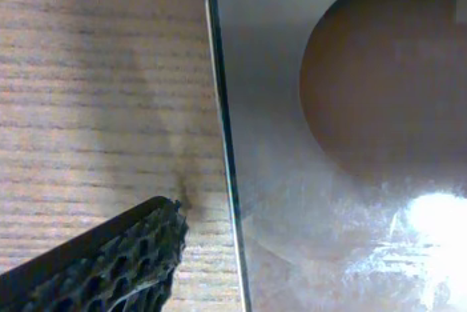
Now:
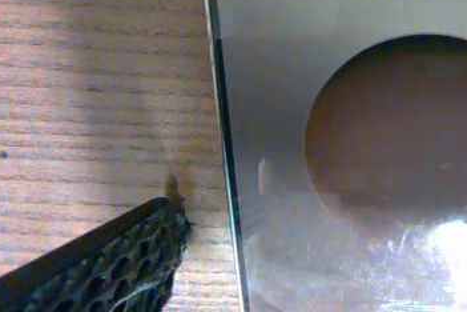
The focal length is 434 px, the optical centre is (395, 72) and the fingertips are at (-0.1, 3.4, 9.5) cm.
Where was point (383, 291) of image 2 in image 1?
[378, 234]
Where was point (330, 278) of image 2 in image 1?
[325, 221]
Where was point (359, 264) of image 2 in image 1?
[353, 207]
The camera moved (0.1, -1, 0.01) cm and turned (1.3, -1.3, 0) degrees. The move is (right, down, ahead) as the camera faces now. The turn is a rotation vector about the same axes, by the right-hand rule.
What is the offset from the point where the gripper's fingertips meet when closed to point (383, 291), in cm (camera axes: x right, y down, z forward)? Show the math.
Same point in image 1: (378, 234)
Lens distortion: small
With the camera's turn undone = (378, 234) rotated by (-1.3, 1.3, 0) degrees = (388, 245)
Parallax in y = 245 - 291 = -46 px
Pixels from centre = 245 - 72 = 173 px
Depth = (focal length * move down - pixels from centre * move ahead) / parallax = (434 * (-1) - 173 * 0.01) / (-46) = (-434 - 1.73) / (-46) = -435.73 / (-46) = 9.5 cm
Right of the camera = (x - centre x) * depth / focal length = (383 - 395) * 9.5 / 434 = -0.3 cm
Down from the camera = (y - centre y) * depth / focal length = (291 - 72) * 9.5 / 434 = 4.8 cm
From the fingertips = (right, down, depth) - fingertips = (-0.3, 4.8, 9.5) - (-0.1, 3.4, 9.5) = (-0.2, 1.4, 0.0) cm
Between the fingers? maybe
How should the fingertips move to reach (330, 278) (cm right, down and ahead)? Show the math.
Same point in image 1: (325, 221)
Lens distortion: small
With the camera's turn undone = (325, 221) rotated by (-1.3, 1.3, 0) degrees = (335, 232)
Parallax in y = 232 - 278 = -46 px
Pixels from centre = 232 - 72 = 160 px
Depth = (focal length * move down - pixels from centre * move ahead) / parallax = (434 * (-1) - 160 * 0.01) / (-46) = (-434 - 1.6) / (-46) = -435.6 / (-46) = 9.5 cm
Right of the camera = (x - centre x) * depth / focal length = (330 - 395) * 9.5 / 434 = -1.4 cm
Down from the camera = (y - centre y) * depth / focal length = (278 - 72) * 9.5 / 434 = 4.5 cm
From the fingertips = (right, down, depth) - fingertips = (-1.4, 4.5, 9.5) - (-0.1, 3.4, 9.5) = (-1.3, 1.1, 0.0) cm
Between the fingers? maybe
